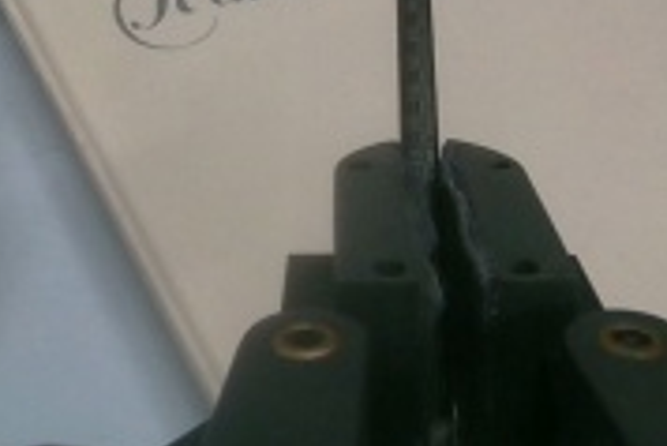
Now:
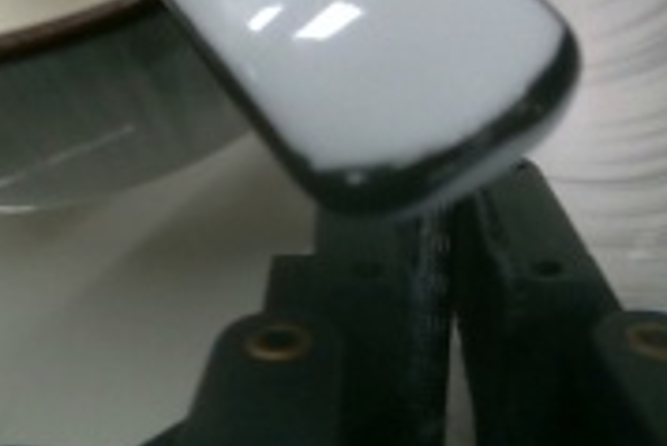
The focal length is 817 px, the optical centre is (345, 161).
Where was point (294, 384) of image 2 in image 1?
on the gripper
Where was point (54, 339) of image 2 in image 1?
out of view
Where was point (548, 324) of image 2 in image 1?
on the gripper
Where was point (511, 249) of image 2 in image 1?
on the gripper
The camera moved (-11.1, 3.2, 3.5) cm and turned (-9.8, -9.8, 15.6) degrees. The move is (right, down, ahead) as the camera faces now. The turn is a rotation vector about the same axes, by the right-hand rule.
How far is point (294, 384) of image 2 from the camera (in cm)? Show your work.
Match in image 1: it moves with the camera, so can't triangulate
Depth ~ 6.5 cm
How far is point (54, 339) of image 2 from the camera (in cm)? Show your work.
Match in image 1: out of view, so can't triangulate
Depth ~ 12.0 cm
